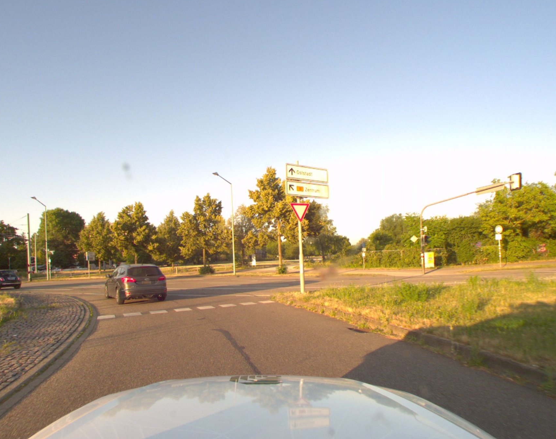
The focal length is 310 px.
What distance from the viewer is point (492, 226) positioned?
108 ft

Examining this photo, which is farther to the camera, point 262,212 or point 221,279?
point 262,212

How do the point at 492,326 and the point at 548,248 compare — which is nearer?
the point at 492,326

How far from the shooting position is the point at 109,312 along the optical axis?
915 centimetres

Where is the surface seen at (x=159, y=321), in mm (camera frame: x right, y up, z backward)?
(-3058, -2570, -7624)

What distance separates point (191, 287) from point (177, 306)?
897cm

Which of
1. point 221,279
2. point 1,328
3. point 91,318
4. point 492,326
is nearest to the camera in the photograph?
point 492,326

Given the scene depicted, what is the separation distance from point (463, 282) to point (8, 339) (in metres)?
13.8

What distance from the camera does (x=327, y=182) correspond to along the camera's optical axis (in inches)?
508

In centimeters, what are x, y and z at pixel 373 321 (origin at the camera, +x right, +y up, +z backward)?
(201, -218, -677)

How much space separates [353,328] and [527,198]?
106 feet

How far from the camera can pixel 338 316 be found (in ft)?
26.2

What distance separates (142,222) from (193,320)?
3640cm

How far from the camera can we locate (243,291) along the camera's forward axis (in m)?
14.9

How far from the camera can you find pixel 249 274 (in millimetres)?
32574

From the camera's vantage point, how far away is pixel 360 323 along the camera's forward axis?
698 cm

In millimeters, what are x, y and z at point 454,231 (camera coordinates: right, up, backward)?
(17863, -1335, -34087)

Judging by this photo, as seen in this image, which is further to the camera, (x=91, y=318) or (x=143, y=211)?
(x=143, y=211)

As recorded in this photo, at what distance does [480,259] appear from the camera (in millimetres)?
34106

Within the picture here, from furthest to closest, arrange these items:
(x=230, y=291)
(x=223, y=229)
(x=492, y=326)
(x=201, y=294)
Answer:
1. (x=223, y=229)
2. (x=230, y=291)
3. (x=201, y=294)
4. (x=492, y=326)

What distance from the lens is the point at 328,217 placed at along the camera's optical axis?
58807 mm

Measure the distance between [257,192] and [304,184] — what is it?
723 inches

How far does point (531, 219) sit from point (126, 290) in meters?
35.4
